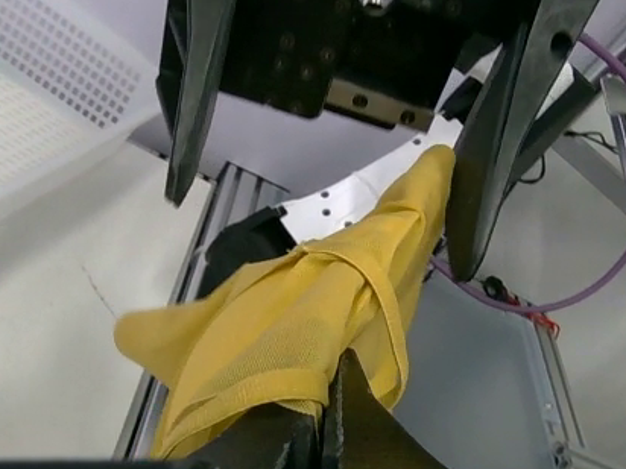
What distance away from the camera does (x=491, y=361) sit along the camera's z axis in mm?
813

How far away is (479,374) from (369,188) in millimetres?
392

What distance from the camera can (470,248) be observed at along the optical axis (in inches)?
6.75

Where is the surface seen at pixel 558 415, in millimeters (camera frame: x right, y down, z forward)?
(338, 248, 777)

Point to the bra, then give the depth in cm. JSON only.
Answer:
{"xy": [312, 328], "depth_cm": 12.4}

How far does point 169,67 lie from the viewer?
21.9cm

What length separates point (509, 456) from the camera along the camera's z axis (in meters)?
0.694

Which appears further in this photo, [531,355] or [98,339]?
[531,355]

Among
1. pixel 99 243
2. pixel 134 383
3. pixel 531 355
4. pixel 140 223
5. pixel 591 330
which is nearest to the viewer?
pixel 134 383

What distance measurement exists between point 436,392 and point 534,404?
0.612 feet

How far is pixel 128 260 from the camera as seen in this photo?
605 millimetres

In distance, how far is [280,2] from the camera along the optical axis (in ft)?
0.681

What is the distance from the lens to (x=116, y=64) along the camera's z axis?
0.677 meters

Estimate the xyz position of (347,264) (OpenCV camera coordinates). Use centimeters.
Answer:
(0.9, 0.8, 14.6)

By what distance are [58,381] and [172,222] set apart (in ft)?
0.797

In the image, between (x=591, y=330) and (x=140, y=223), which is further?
(x=591, y=330)

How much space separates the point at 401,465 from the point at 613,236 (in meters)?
0.964

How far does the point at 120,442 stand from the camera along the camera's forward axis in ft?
1.537
